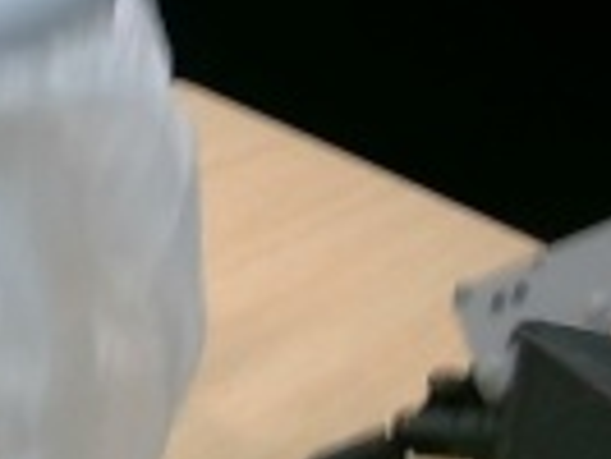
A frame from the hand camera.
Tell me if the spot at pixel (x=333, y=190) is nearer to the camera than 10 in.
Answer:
no
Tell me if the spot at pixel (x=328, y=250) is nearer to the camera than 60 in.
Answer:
yes
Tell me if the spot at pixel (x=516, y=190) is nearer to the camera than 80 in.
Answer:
yes
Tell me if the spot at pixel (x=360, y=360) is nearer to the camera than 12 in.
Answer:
no
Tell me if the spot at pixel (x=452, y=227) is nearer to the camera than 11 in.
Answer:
no
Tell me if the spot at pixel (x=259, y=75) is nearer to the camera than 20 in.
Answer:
no
